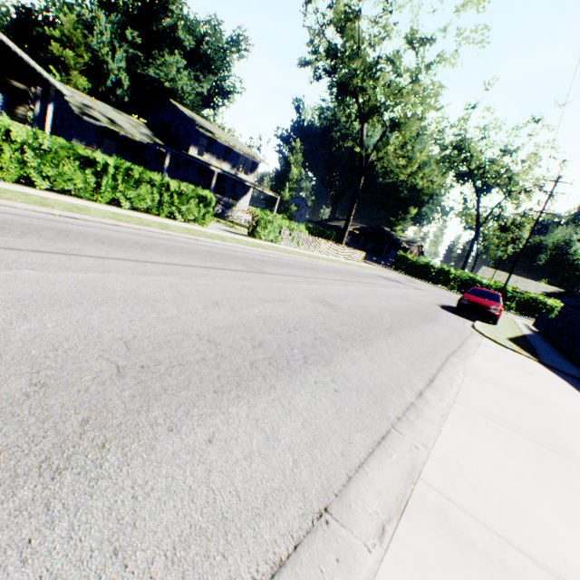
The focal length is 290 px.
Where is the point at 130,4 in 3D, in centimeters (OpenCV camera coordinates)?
(-2373, -4229, 4303)

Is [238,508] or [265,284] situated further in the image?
[265,284]

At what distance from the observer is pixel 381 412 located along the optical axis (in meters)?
3.06

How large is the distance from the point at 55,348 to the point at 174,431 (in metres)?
1.33

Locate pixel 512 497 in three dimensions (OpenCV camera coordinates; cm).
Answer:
(186, 173, 243)

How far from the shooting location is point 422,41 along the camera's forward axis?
1998 centimetres

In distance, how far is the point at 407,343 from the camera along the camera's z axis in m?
6.13

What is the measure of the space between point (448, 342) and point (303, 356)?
5.48 meters

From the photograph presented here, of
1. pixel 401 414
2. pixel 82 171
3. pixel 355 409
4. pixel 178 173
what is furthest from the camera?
pixel 178 173

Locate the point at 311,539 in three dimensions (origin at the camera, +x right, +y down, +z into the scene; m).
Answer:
(0.12, 1.36, 1.58)

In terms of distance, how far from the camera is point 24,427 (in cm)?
167

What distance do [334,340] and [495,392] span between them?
2.78m

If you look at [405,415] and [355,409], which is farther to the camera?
[405,415]

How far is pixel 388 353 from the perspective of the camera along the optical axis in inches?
199

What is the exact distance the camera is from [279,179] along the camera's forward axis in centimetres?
6250

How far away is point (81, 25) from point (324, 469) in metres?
52.5

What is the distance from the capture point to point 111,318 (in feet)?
10.4

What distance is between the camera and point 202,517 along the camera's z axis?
1.51 metres

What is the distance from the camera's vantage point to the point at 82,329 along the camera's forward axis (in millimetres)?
2803

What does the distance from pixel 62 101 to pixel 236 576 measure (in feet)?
114

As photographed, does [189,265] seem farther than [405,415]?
Yes

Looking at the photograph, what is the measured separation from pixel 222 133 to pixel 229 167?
441 cm

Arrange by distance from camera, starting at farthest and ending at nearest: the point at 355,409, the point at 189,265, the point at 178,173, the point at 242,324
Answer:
the point at 178,173
the point at 189,265
the point at 242,324
the point at 355,409
